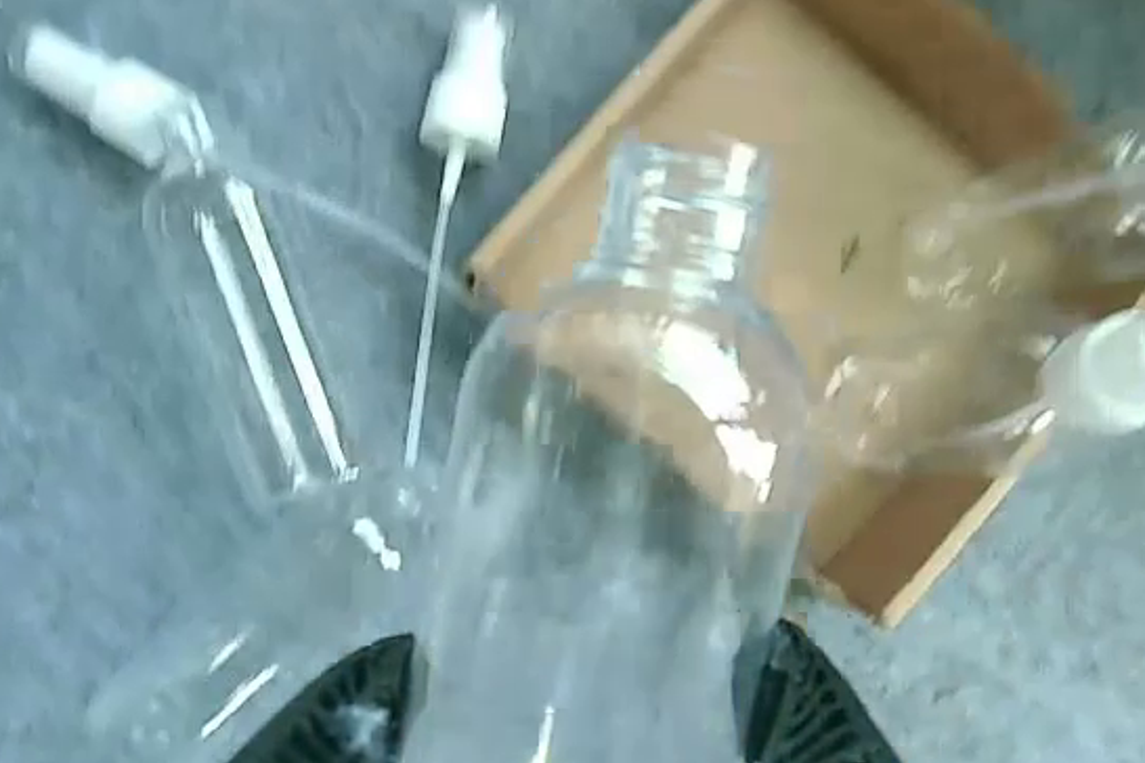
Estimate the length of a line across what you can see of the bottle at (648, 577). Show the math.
Physical span ≈ 4.9 cm
Edges: (440, 540), (781, 601)
Span in pixels = √((781 - 440)² + (601 - 540)²) = 346 px
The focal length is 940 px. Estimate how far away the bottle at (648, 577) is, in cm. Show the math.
Depth = focal length · physical span / span in pixels = 940 · 4.9 / 346 = 13.3 cm
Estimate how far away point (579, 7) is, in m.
0.29
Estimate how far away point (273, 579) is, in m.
0.27
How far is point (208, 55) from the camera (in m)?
0.27
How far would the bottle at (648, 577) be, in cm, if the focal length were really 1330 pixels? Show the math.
Depth = focal length · physical span / span in pixels = 1330 · 4.9 / 346 = 18.8 cm
